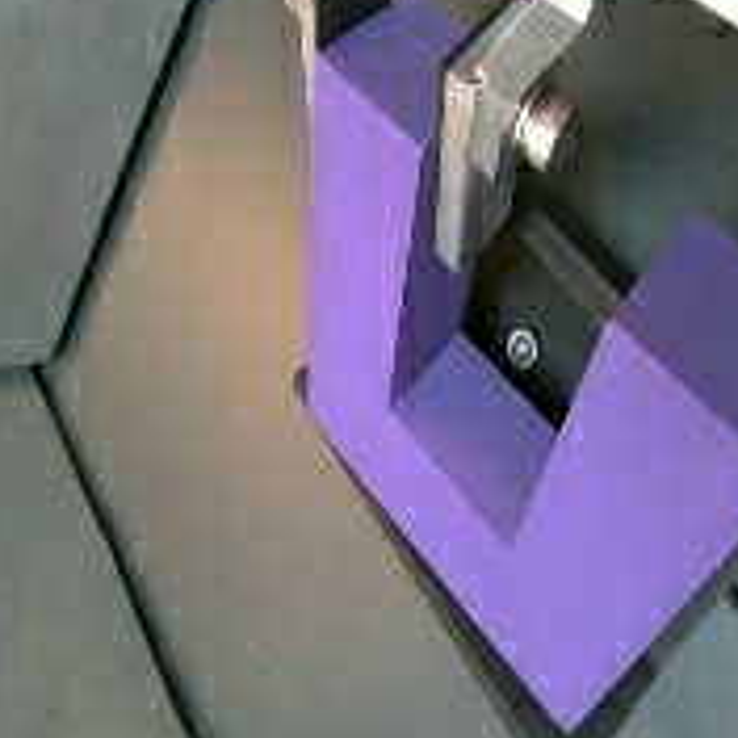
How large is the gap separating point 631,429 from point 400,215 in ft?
0.174

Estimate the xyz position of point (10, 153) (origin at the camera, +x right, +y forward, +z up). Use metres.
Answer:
(-0.173, 0.308, 0.078)

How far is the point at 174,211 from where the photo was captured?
30.4 cm

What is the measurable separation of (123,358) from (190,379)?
51 millimetres

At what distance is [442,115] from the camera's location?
0.384ft

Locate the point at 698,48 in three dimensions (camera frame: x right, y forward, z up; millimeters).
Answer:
(93, 180, 68)

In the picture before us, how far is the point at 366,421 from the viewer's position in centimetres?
18.0

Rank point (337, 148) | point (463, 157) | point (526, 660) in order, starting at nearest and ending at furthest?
point (463, 157) < point (337, 148) < point (526, 660)

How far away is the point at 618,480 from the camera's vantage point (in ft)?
0.391

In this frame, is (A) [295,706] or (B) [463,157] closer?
(B) [463,157]

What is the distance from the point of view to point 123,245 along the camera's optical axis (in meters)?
0.326

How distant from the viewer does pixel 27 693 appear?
0.989 ft

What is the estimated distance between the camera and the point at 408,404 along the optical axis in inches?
6.76

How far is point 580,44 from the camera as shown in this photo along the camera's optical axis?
0.648 feet

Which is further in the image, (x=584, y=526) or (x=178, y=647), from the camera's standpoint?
(x=178, y=647)

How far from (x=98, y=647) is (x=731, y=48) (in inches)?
12.20

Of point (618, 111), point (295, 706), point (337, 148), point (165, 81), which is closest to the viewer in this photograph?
point (337, 148)

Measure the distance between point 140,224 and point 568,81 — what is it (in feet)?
0.693

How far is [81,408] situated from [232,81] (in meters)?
0.159

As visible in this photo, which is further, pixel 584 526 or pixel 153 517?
pixel 153 517

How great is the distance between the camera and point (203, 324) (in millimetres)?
295

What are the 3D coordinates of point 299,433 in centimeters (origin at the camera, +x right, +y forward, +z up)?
(-2.8, 26.5, -1.9)

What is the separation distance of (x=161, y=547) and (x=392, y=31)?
0.238 meters
